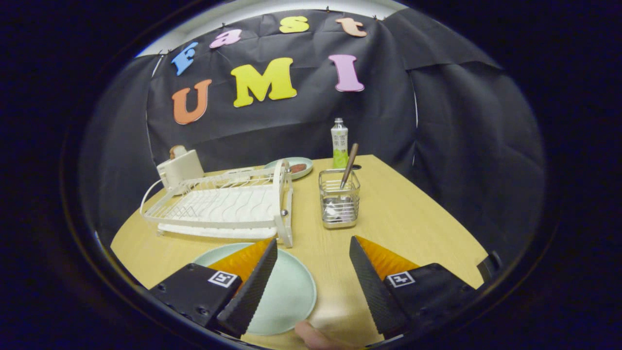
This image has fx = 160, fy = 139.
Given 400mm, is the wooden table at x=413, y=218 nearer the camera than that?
yes
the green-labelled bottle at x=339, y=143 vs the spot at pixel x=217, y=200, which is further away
the green-labelled bottle at x=339, y=143
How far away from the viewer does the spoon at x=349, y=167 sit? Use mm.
about 311mm
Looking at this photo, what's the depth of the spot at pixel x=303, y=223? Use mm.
about 314mm
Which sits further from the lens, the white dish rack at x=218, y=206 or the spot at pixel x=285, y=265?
the white dish rack at x=218, y=206
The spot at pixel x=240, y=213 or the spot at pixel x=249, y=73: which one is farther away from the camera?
the spot at pixel x=249, y=73
